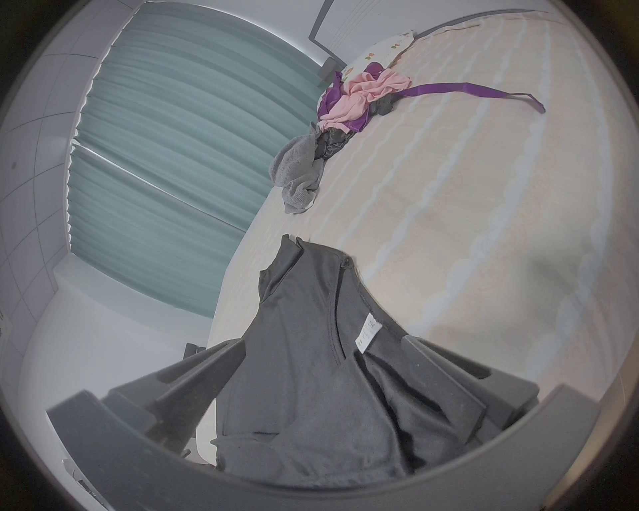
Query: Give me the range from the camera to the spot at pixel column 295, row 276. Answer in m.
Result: 0.291 m.
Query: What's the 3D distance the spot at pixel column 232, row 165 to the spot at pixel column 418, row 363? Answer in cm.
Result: 178.7 cm.
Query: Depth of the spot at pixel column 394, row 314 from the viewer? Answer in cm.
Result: 13.9 cm.
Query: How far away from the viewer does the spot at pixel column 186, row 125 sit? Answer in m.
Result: 1.053 m.
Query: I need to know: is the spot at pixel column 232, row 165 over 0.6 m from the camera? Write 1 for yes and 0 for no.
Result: 1
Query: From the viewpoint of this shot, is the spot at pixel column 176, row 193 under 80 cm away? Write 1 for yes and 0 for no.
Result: 0
